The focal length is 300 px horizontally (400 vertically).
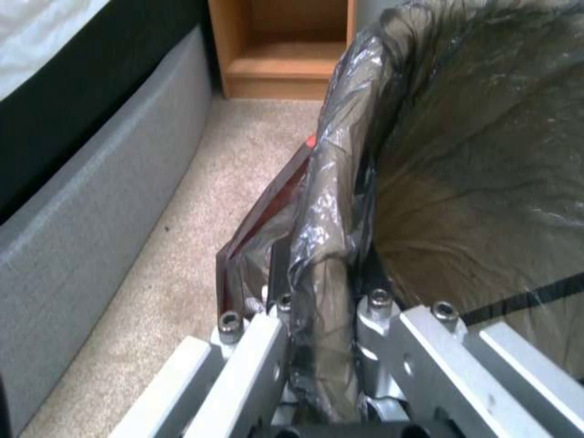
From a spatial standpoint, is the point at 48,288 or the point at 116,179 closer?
the point at 48,288

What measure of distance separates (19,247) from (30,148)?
0.103 meters

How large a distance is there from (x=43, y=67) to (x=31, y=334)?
27.8 centimetres

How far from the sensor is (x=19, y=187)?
408mm

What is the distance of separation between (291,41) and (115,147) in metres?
0.726

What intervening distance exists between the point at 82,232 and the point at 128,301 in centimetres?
13.2

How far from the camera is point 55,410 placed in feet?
1.473

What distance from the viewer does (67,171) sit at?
465mm

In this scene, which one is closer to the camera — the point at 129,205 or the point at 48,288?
the point at 48,288

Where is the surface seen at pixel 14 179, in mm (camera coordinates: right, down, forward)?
(-368, -41, 401)

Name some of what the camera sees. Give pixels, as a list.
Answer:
- brown bag (331, 201)

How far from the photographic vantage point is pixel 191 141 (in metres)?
0.795

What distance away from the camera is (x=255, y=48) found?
1.048m

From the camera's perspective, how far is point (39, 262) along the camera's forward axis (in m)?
0.416

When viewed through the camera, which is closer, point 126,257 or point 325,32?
point 126,257

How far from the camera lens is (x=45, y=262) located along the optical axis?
42.6cm

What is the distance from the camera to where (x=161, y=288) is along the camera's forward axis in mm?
574

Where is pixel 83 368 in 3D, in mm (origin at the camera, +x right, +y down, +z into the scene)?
(-335, 182, 485)
